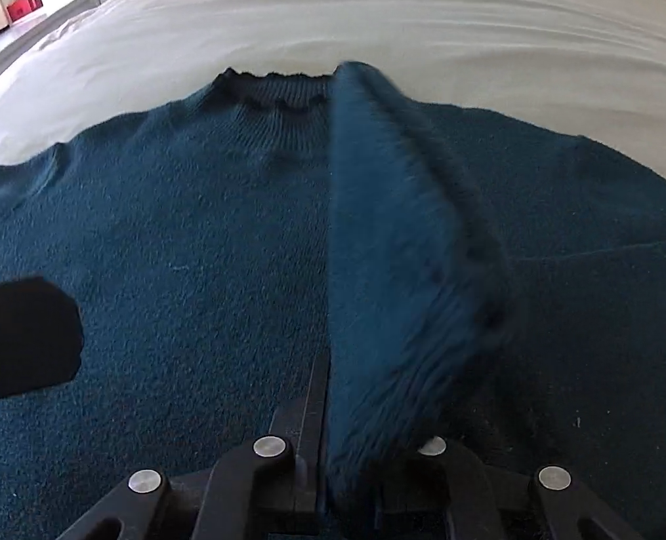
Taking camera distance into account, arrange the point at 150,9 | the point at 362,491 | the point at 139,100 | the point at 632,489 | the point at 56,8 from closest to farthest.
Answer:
the point at 362,491, the point at 632,489, the point at 139,100, the point at 150,9, the point at 56,8

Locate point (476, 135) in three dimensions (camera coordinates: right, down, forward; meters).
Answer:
(0.076, -0.072, 0.200)

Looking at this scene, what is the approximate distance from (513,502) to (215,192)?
0.169 metres

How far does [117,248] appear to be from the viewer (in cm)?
16.7

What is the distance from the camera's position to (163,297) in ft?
0.484

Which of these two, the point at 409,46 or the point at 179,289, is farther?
the point at 409,46

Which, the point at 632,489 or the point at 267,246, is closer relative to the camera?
the point at 632,489

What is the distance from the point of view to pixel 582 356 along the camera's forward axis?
0.119 meters

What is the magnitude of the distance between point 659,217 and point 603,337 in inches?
3.45

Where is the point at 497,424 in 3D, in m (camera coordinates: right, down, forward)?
(0.048, 0.046, 0.107)

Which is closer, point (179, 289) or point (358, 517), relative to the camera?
point (358, 517)

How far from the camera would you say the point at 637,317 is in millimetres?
126

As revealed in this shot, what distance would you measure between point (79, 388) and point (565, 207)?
0.213m

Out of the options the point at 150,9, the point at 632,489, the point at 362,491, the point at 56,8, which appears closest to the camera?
the point at 362,491

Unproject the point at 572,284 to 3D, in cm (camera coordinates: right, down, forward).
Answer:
(9.2, 0.6, 13.9)

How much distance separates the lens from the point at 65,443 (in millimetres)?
115

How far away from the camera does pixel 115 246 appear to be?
16.8 centimetres

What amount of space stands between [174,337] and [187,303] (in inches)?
0.58

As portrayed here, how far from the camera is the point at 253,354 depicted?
130mm

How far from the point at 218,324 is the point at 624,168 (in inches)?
8.70

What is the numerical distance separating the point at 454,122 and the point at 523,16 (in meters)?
0.266

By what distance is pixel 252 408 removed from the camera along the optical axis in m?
0.118

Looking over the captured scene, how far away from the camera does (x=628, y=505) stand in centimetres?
8.8
